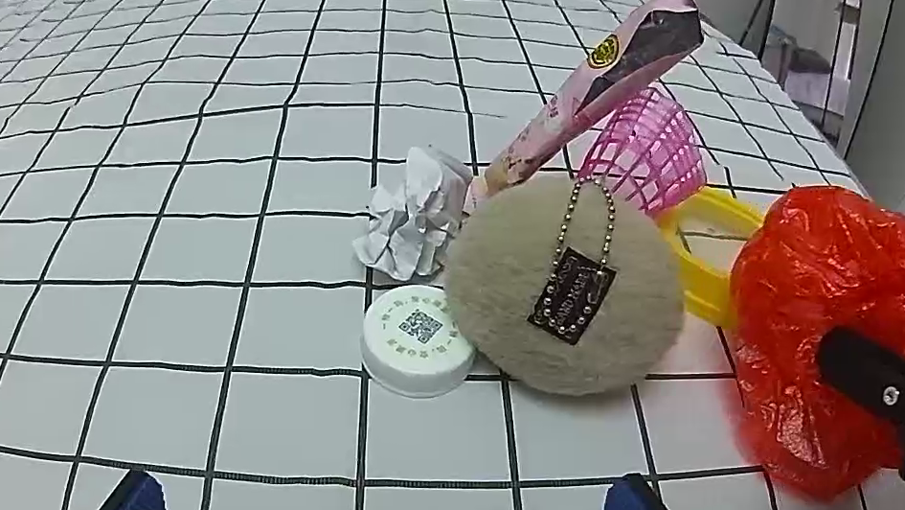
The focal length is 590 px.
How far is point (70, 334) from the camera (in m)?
0.201
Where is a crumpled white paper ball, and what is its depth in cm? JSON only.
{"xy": [413, 221], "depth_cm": 19.9}
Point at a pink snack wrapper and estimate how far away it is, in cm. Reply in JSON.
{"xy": [605, 97], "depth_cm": 18.8}
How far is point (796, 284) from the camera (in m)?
0.144
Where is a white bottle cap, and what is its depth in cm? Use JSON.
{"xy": [418, 340], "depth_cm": 18.9}
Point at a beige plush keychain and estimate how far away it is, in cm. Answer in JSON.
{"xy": [563, 299], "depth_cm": 15.7}
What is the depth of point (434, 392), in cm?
18.8
